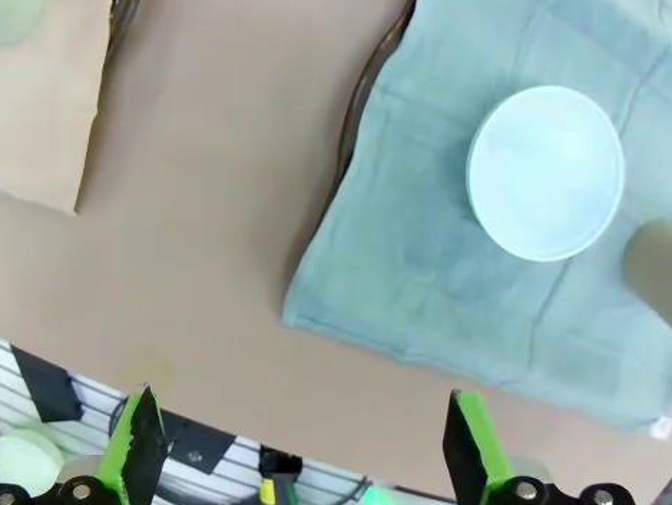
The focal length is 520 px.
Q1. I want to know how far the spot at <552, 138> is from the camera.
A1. 30.9 centimeters

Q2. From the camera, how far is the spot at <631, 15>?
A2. 31.2 centimeters

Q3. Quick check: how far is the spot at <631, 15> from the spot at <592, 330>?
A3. 25.5 centimeters

